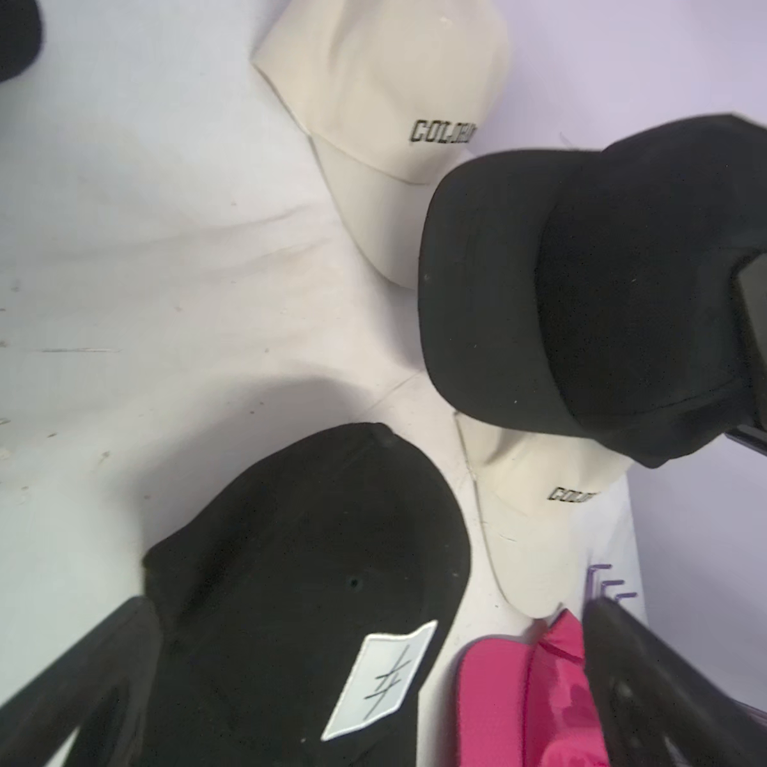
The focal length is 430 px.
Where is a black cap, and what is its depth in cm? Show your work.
Pixel: (586, 251)
Endpoints: (610, 146), (667, 459)
Size in the image = √((667 − 610)² + (459 − 146)²) = 318 px
Real size ≈ 17.1 cm
Depth = focal length × real size ÷ size in the image = 430 × 17.1 ÷ 318 = 23.1 cm
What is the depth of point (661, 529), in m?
0.671
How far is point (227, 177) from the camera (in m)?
0.240
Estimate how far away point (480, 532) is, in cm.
36.0
